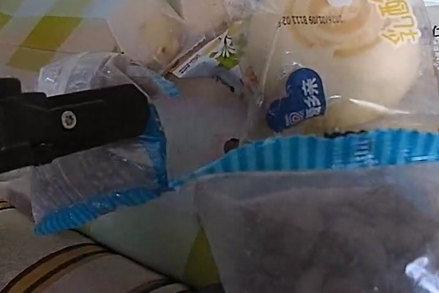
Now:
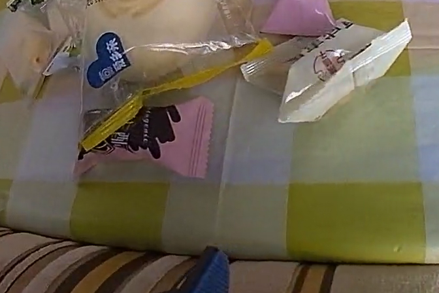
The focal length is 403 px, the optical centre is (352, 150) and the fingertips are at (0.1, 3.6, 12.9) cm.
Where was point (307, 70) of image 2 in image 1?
out of view
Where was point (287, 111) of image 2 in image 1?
out of view
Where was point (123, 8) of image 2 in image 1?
[323, 40]
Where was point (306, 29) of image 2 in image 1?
out of view
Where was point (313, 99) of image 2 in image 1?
out of view
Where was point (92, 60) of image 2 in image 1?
[278, 96]
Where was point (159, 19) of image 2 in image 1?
[366, 67]
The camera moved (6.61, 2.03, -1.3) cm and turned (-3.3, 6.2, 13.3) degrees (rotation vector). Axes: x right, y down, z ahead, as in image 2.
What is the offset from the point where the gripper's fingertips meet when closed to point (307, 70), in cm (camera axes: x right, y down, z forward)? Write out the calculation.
Match in image 1: out of view, so can't triangulate
Depth ≈ 15.4 cm
Right of the camera = (x - centre x) * depth / focal length = (307 - 352) * 15.4 / 403 = -1.7 cm
Down from the camera = (y - centre y) * depth / focal length = (70 - 150) * 15.4 / 403 = -3.1 cm
From the fingertips = (right, down, depth) - fingertips = (-1.7, -3.1, 15.4) - (0.1, 3.6, 12.9) = (-1.8, -6.7, 2.5) cm
Between the fingers? no
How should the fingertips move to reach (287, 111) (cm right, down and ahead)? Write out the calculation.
Match in image 1: out of view, so can't triangulate
Depth ≈ 15.3 cm
Right of the camera = (x - centre x) * depth / focal length = (287 - 352) * 15.3 / 403 = -2.5 cm
Down from the camera = (y - centre y) * depth / focal length = (111 - 150) * 15.3 / 403 = -1.5 cm
From the fingertips = (right, down, depth) - fingertips = (-2.5, -1.5, 15.3) - (0.1, 3.6, 12.9) = (-2.6, -5.1, 2.4) cm
Between the fingers? no
